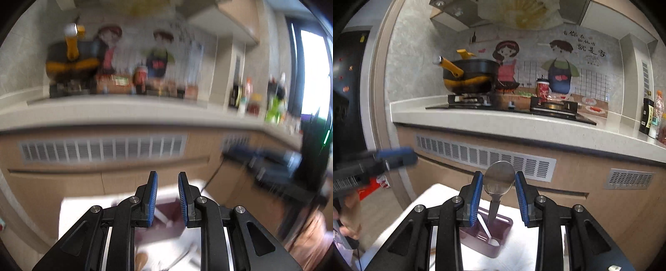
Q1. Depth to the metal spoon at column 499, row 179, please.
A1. Depth: 136 millimeters.

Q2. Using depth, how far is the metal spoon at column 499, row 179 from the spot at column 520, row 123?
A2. It comes to 200 millimeters.

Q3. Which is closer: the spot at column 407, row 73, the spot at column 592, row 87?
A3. The spot at column 407, row 73, I think.

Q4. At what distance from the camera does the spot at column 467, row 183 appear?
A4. Depth: 481 millimeters.

